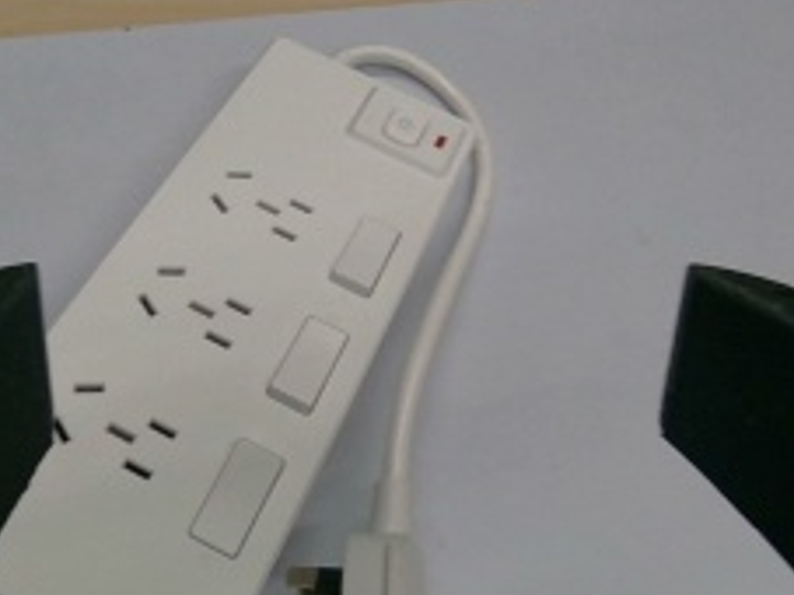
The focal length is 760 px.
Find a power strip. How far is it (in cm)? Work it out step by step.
Position in the image: (218, 334)
Opposite edges: (77, 295), (338, 422)
Size in pixels = sqrt((338 - 77)**2 + (422 - 295)**2) = 290 px
True size ~ 8.4 cm
Distance = focal length * true size / size in pixels = 760 * 8.4 / 290 = 22.0 cm
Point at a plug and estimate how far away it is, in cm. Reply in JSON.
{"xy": [376, 589], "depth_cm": 18.5}
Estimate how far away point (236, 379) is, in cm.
21.7
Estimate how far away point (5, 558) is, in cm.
18.3
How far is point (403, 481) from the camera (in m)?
0.213
